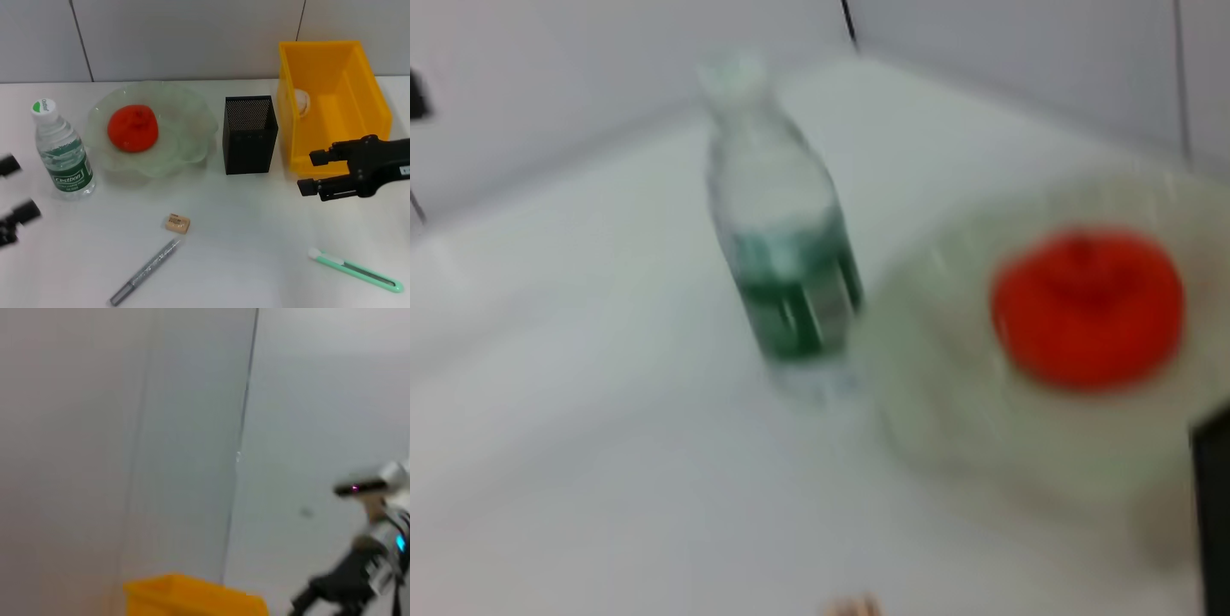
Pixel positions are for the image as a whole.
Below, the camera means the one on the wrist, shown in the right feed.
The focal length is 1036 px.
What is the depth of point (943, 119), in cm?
77.2
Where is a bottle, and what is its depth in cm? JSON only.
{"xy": [780, 257], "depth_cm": 47.5}
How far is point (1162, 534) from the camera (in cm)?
40.4
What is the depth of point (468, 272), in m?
0.751
